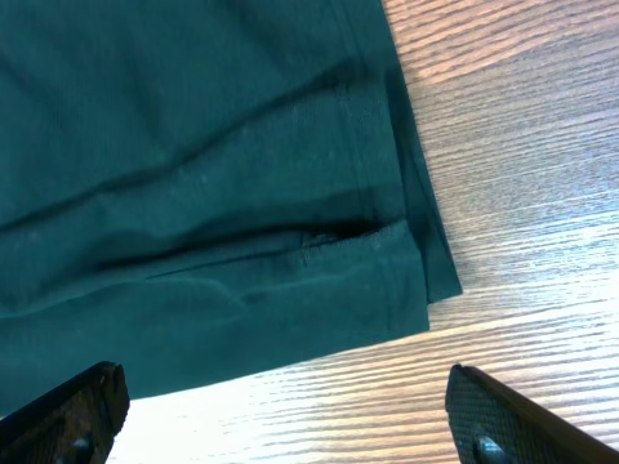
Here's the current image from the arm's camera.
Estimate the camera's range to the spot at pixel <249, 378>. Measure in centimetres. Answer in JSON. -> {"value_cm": 24.6}
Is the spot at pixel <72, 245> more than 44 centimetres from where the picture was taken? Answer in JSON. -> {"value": false}
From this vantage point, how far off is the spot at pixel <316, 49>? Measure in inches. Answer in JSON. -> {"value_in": 7.2}
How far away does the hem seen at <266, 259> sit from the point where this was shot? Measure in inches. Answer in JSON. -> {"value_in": 8.5}
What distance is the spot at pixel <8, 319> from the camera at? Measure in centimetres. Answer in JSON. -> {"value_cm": 25.3}
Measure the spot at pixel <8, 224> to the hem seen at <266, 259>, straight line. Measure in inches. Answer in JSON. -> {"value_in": 6.0}
